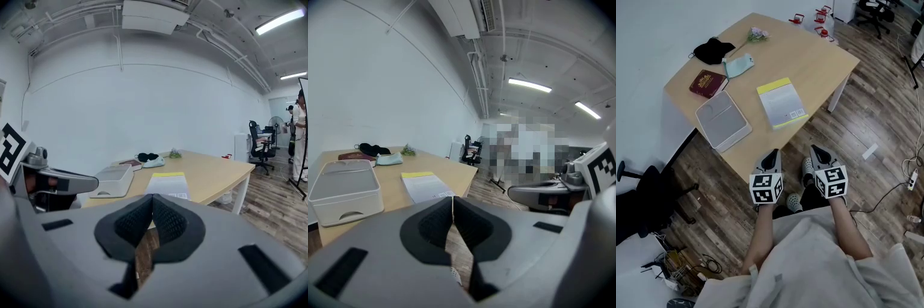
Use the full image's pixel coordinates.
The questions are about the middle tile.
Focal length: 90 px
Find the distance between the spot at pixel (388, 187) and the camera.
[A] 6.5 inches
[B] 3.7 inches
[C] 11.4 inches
C
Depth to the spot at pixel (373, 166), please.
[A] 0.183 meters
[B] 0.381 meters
B
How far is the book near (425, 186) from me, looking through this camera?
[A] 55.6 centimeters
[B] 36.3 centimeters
B
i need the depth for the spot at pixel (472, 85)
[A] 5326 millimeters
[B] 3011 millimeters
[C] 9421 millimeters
B
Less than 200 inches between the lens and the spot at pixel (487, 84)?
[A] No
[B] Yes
B
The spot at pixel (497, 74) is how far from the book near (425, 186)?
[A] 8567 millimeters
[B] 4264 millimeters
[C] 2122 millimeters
B
